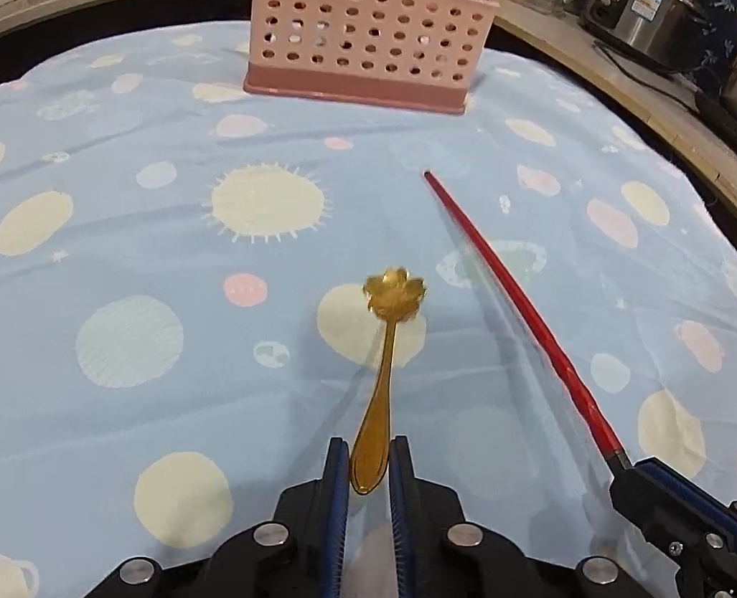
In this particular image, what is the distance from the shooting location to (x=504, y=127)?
0.35m

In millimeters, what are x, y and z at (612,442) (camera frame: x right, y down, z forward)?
(96, 55, 148)

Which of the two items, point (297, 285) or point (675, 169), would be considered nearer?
point (297, 285)

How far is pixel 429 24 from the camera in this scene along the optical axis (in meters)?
0.29

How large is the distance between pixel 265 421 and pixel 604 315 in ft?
0.62

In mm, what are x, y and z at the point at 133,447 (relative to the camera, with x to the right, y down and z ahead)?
(-86, 53, 138)

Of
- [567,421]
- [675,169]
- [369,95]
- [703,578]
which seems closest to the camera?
[703,578]

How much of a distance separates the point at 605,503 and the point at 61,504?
0.710ft

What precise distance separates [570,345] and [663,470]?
0.285ft

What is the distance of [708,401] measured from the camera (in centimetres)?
20.3

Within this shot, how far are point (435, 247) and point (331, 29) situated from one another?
0.19 metres

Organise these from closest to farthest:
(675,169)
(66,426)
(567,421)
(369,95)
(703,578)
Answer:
(703,578) → (66,426) → (567,421) → (369,95) → (675,169)

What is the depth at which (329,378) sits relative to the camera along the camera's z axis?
6.77 inches

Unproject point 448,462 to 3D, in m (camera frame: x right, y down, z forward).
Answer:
(0.030, 0.062, 0.158)

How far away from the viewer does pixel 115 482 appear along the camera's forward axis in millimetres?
128

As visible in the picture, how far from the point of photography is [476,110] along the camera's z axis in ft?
1.19

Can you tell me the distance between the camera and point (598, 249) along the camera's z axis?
0.871 ft

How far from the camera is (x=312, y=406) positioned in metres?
0.16

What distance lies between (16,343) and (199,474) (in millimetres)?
108

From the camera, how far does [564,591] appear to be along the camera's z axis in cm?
6.2

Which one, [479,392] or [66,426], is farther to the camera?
[479,392]

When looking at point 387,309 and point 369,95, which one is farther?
point 369,95

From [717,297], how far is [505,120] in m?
0.24
